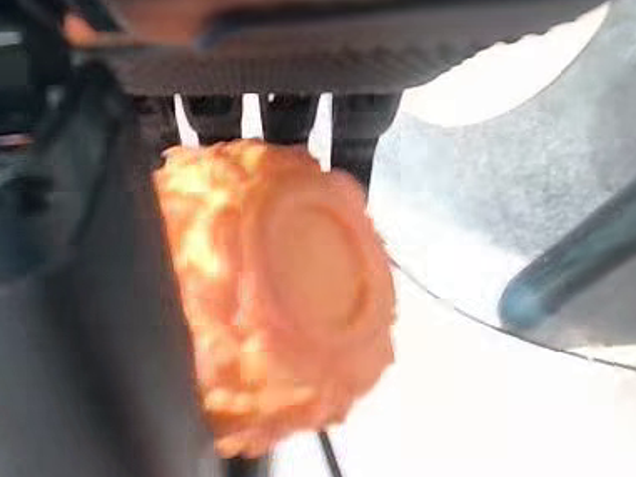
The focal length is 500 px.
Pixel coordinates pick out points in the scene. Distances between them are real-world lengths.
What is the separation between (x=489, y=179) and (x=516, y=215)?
65 mm

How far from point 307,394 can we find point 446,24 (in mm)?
66

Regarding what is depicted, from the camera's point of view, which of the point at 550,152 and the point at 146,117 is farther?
the point at 550,152

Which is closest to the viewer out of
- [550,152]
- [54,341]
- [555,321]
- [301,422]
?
[54,341]

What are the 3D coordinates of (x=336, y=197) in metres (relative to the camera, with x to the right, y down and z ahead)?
(0.004, -0.009, 0.117)

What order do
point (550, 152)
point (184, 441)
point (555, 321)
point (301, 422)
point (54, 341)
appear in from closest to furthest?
point (54, 341), point (184, 441), point (301, 422), point (555, 321), point (550, 152)

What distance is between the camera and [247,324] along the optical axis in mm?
88

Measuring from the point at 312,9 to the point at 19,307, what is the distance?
0.041 meters

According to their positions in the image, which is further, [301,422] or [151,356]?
[301,422]

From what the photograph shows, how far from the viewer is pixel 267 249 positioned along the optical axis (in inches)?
3.81

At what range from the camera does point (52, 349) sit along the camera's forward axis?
0.048 meters

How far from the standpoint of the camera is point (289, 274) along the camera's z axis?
99 millimetres

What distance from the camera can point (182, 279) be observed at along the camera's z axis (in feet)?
0.289

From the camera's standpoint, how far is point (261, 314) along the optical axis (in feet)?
0.294

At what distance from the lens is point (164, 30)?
50 mm

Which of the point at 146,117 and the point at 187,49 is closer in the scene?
the point at 187,49

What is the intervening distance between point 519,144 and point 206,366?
67.7cm

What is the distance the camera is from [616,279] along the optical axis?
28.7cm

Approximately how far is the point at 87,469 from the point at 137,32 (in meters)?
0.052

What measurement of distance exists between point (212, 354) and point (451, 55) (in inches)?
2.32

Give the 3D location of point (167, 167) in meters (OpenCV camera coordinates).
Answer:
(-0.034, -0.016, 0.110)

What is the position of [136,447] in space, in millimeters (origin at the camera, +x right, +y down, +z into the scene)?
(-23, 27, 61)

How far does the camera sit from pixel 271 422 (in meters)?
0.089
